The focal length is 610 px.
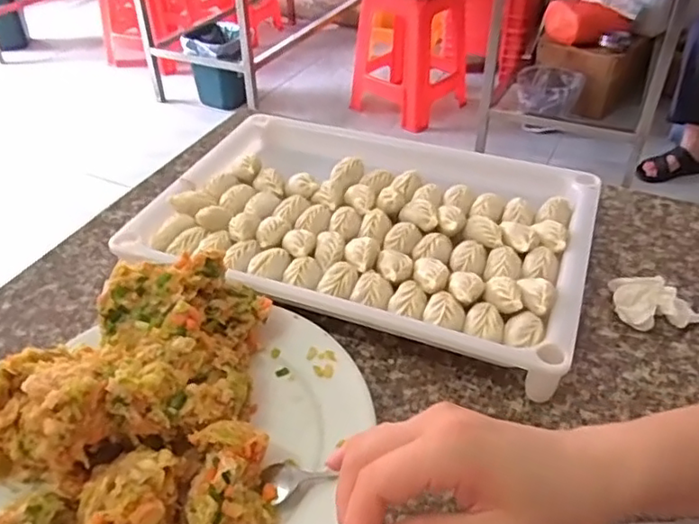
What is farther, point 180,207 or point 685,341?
point 180,207

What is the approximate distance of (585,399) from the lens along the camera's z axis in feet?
1.46

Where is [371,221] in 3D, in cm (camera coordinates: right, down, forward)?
(1.9, -3.5, 54.0)

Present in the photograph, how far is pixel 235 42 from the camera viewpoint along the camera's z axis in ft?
7.41

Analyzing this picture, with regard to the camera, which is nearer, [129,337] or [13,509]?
[13,509]

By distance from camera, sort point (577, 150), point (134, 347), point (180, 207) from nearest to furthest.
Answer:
point (134, 347), point (180, 207), point (577, 150)

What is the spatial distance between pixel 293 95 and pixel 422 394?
7.380 feet

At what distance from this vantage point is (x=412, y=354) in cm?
47.8

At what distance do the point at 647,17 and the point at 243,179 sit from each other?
2180 mm

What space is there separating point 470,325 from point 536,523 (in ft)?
0.67

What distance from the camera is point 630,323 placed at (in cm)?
49.4

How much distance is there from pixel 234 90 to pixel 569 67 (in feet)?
4.12

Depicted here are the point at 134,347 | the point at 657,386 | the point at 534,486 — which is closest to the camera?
the point at 534,486

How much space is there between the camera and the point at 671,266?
553 mm

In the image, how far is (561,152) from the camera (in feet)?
6.96

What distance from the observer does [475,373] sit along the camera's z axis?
46.3 cm

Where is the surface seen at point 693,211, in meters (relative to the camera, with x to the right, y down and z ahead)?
(0.343, -0.051, 0.614)

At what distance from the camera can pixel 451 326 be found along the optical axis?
1.462 ft

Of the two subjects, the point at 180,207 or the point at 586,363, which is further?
the point at 180,207

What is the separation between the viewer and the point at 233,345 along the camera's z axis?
444 mm

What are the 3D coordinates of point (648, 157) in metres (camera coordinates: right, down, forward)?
(0.985, -0.346, 2.033)

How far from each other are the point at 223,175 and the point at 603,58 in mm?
2015

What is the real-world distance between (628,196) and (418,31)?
1613mm
